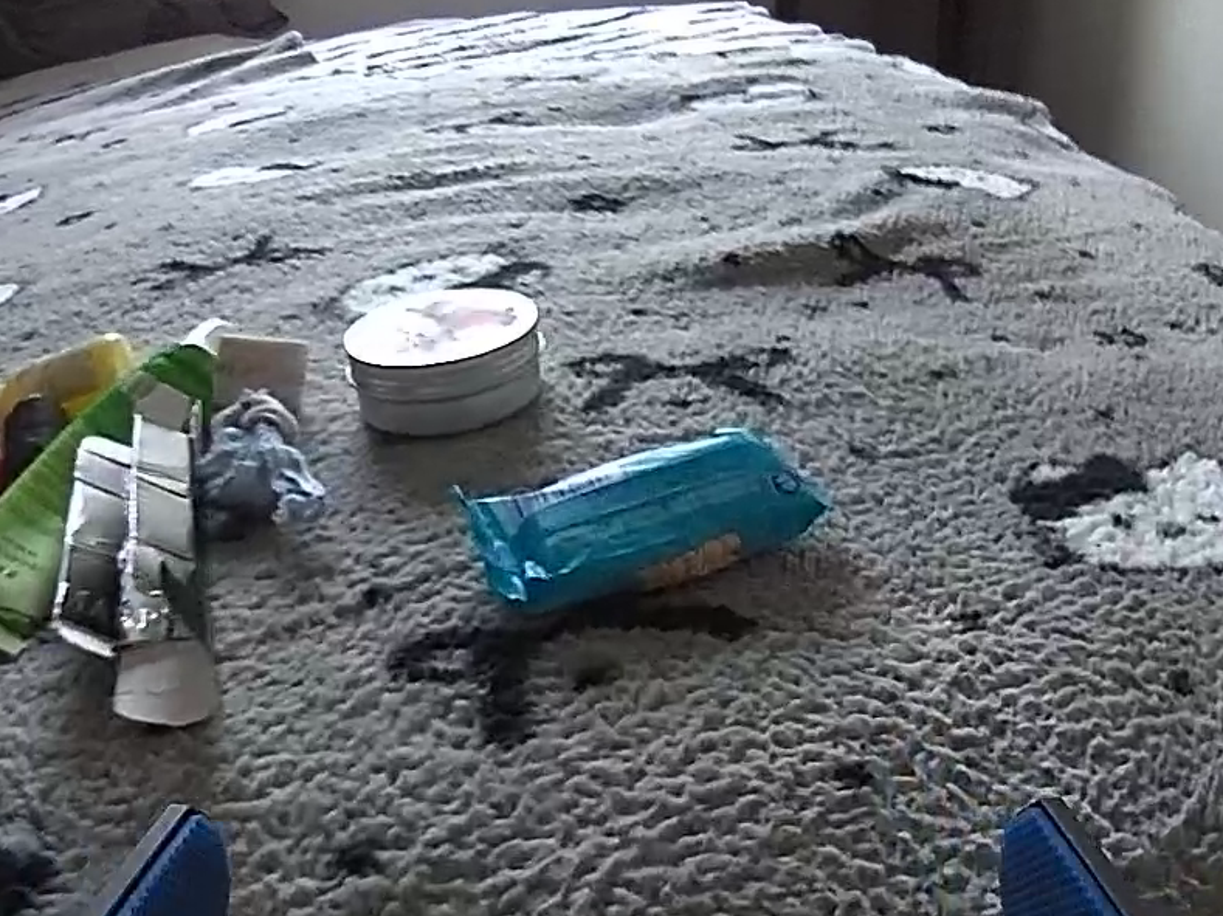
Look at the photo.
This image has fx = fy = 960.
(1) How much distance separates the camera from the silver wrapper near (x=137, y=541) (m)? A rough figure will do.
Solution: 0.24 m.
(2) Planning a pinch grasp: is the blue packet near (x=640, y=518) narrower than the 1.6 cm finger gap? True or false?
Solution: False.
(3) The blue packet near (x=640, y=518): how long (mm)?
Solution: 92 mm.
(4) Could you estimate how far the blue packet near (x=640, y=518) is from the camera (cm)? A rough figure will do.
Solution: 24 cm.
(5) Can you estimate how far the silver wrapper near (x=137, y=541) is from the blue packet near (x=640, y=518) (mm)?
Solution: 137 mm.
